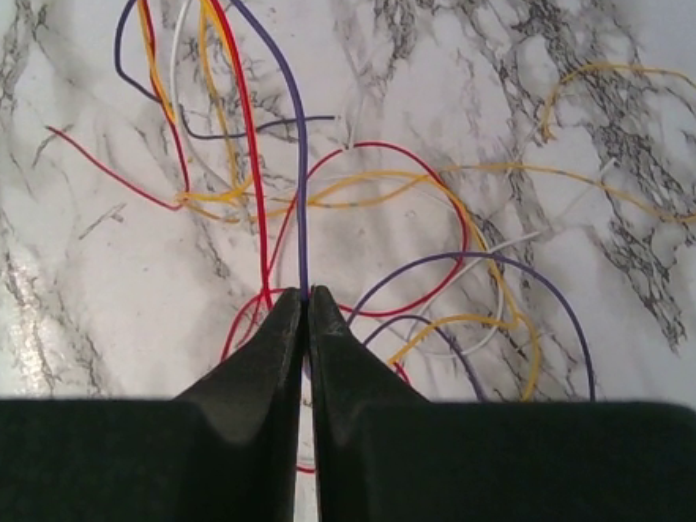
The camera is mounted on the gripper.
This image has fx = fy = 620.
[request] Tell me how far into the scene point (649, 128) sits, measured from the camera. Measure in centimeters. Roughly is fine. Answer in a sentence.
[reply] The distance between the lens and point (649, 128) is 34 centimeters.
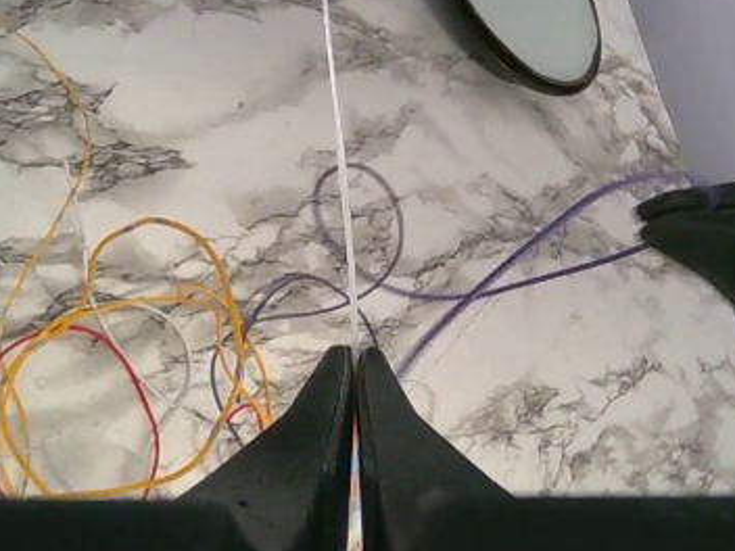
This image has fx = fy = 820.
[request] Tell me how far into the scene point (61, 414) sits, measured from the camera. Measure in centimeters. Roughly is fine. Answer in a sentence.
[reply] The distance between the lens and point (61, 414) is 36 centimeters.
